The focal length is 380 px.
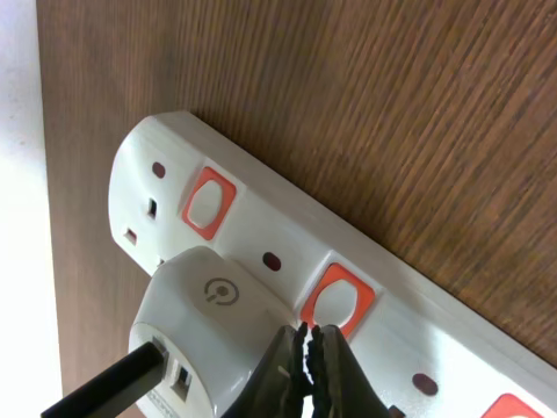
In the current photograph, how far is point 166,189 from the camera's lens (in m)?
0.138

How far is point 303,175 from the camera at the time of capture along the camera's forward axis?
0.131 meters

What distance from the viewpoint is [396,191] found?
11.2 centimetres

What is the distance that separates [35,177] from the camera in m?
0.254

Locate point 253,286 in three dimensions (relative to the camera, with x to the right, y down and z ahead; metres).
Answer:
(-0.007, 0.022, 0.110)

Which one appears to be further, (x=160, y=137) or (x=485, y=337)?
(x=160, y=137)

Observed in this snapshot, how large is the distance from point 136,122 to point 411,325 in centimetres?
15.0

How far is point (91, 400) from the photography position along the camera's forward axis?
0.091m

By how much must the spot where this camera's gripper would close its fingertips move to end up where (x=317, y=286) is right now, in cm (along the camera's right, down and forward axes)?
(0.6, -1.2, 1.6)

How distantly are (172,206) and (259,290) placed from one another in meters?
0.050

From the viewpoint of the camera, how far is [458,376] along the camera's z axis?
92mm

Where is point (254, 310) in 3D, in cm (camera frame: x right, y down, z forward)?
(-0.6, 2.7, 10.2)

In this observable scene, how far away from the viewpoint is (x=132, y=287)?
23.8cm

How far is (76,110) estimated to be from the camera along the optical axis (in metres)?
0.210

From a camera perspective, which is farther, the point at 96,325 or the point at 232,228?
the point at 96,325

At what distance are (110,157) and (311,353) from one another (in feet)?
0.550

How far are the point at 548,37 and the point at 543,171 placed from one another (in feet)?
0.100

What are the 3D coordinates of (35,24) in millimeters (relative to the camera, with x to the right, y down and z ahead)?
(-127, -96, 203)

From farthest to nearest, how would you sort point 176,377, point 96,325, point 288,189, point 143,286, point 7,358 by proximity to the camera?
1. point 7,358
2. point 96,325
3. point 143,286
4. point 288,189
5. point 176,377

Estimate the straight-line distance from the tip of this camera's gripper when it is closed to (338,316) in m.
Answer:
0.018

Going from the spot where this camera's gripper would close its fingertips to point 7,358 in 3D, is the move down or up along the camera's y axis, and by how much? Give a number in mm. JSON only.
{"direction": "down", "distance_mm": 91}

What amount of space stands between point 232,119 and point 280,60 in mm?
30

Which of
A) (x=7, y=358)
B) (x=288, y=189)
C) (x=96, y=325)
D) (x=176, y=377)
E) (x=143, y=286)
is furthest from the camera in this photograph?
(x=7, y=358)

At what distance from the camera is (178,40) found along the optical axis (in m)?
0.148

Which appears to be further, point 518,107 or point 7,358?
point 7,358

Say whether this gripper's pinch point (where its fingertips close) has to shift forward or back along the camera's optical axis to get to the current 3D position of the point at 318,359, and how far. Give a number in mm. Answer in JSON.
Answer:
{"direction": "back", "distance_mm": 20}

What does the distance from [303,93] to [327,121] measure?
0.012 meters
